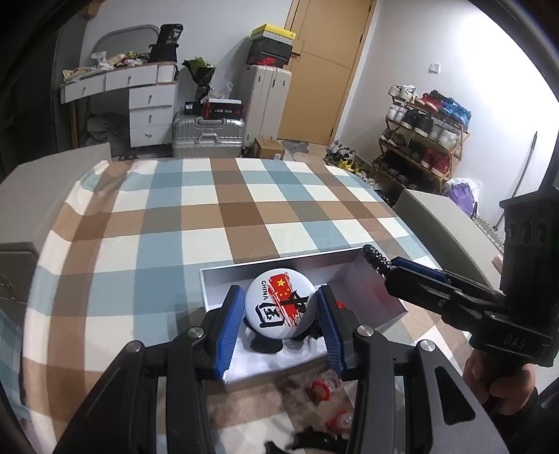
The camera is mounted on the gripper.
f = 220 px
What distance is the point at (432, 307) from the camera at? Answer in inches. It's 3.9 inches away.
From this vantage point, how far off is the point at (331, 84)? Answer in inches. That's 71.3 inches.
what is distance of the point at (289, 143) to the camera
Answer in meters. It's roughly 2.119 meters from the lens.
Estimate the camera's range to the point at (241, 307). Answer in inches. Estimated at 4.3 inches.
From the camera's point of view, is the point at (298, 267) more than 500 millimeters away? No
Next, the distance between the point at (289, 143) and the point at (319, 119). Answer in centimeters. 46.6 centimeters or so.
